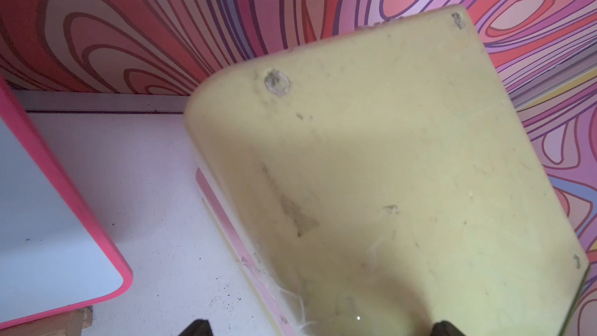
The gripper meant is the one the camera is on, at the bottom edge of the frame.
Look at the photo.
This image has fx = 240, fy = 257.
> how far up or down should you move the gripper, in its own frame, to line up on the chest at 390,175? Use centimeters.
5.0 up
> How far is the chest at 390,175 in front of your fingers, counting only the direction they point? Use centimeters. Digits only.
3.5
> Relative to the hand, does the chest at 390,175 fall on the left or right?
right
